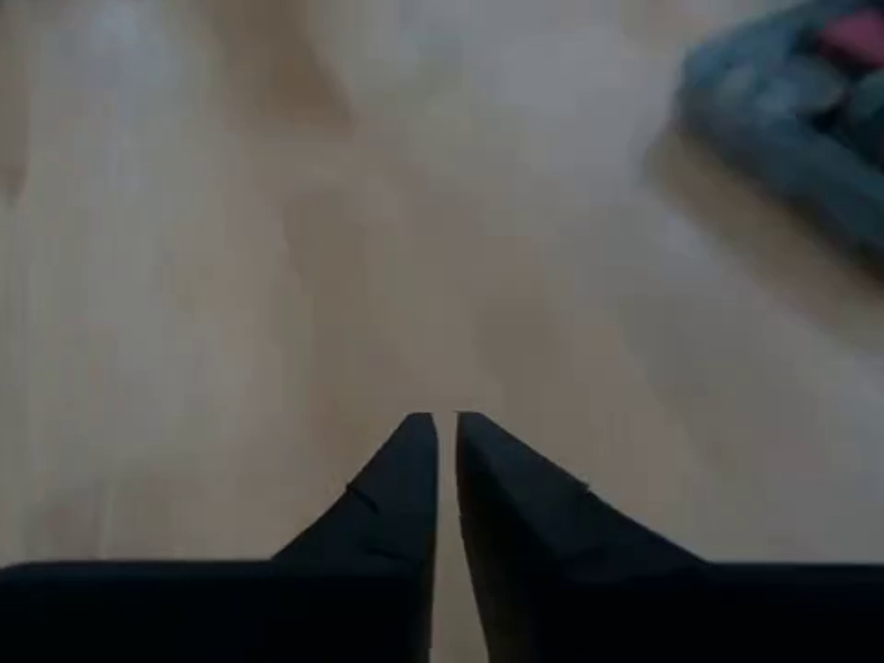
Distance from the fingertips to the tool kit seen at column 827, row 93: 20.9 centimeters.
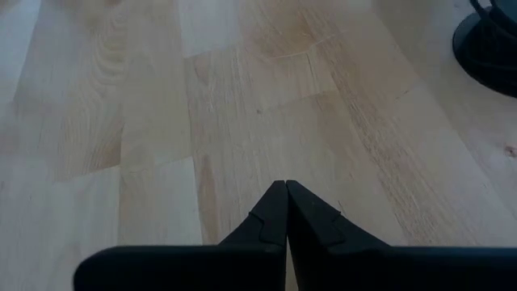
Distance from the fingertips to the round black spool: 12.8 centimeters.
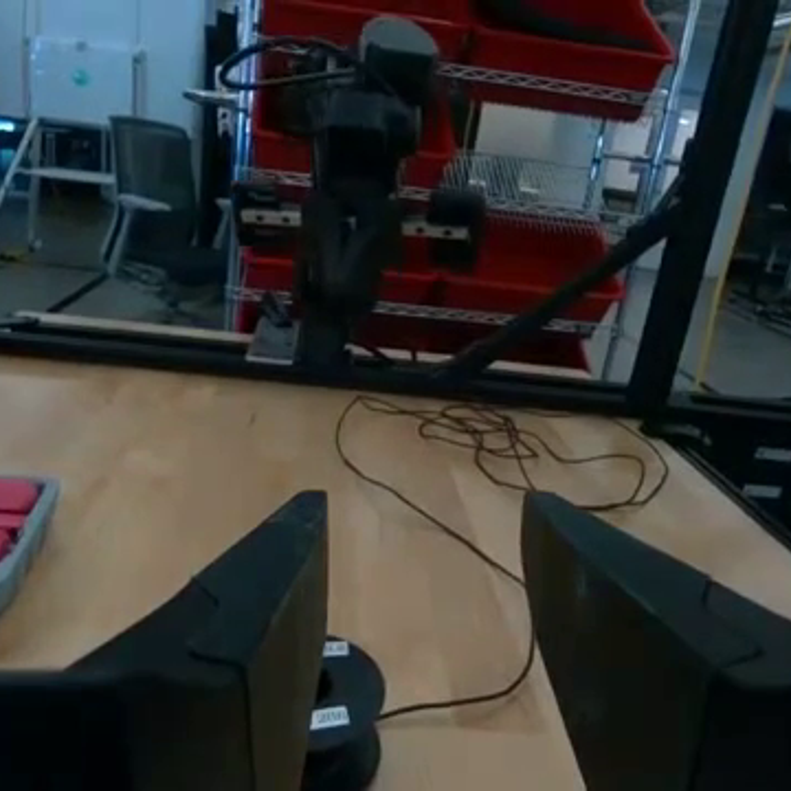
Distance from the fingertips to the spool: 19.9 centimeters.
